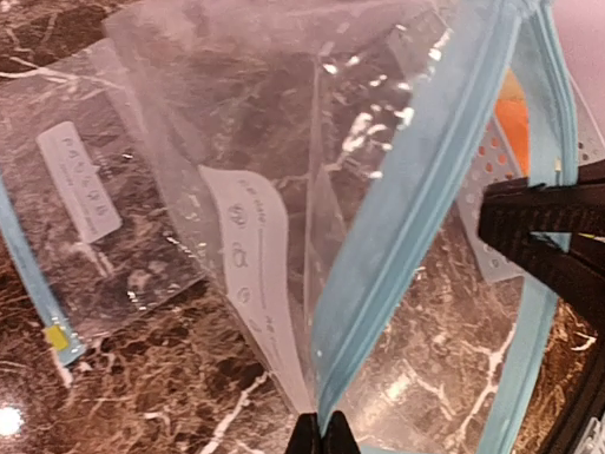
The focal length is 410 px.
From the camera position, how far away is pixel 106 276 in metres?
0.23

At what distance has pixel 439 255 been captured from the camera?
12.82 inches

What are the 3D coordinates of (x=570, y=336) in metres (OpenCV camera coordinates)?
(0.288, 0.121, 0.360)

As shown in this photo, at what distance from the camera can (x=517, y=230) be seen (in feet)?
0.35

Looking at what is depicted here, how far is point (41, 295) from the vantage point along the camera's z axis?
0.21 m

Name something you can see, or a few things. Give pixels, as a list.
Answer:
- clear plastic zip-top bag (301,130)

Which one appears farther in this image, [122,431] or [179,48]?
[179,48]

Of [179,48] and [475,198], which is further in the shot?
[475,198]

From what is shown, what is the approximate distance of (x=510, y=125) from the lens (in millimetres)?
316

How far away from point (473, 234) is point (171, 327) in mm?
259

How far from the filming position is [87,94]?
0.843 ft

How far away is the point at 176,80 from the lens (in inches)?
11.27

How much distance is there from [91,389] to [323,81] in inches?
11.57

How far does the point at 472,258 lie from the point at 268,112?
0.21 metres

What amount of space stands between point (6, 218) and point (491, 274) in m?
0.38

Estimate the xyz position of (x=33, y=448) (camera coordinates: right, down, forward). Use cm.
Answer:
(-15.9, 13.1, 17.7)

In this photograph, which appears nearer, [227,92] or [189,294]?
[189,294]

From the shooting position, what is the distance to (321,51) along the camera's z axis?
13.60 inches
